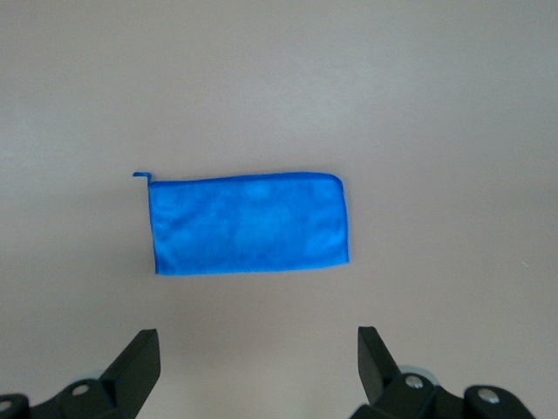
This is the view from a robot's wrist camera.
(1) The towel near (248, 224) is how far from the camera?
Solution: approx. 51.5 centimeters
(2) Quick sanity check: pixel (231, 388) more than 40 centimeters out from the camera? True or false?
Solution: true
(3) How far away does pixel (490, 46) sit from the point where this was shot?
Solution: approx. 46.4 centimeters
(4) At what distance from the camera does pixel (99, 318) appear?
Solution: approx. 54.5 centimeters
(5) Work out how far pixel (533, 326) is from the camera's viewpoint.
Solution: approx. 56.1 centimeters
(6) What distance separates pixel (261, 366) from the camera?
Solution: approx. 56.9 centimeters
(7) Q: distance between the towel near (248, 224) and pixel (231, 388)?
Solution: approx. 29.4 centimeters
